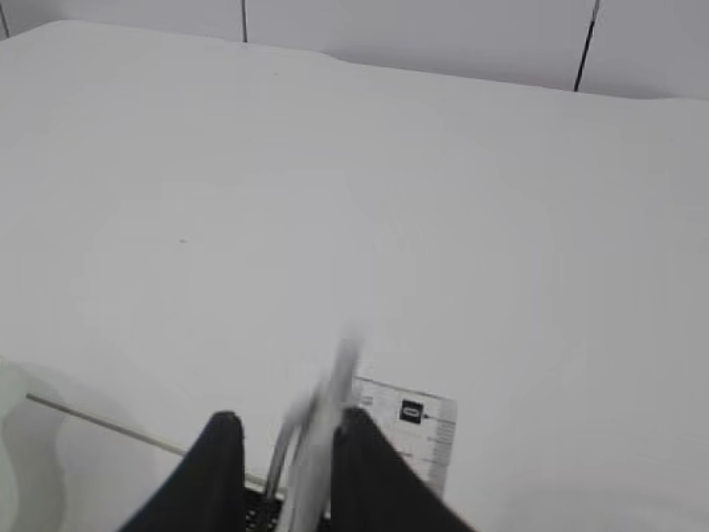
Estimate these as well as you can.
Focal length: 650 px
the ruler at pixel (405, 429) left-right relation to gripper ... Right.
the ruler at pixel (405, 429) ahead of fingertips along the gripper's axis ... 0.028 m.
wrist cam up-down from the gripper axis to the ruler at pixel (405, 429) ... Down by 0.021 m.
